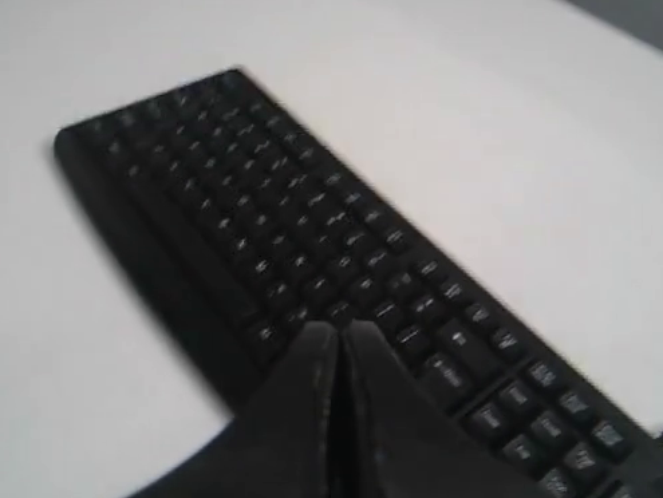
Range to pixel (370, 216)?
0.378 m
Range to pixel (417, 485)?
0.066 m
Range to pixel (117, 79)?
0.471 m
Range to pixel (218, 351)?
0.323 m
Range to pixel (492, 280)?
0.386 m
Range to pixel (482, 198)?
0.432 m
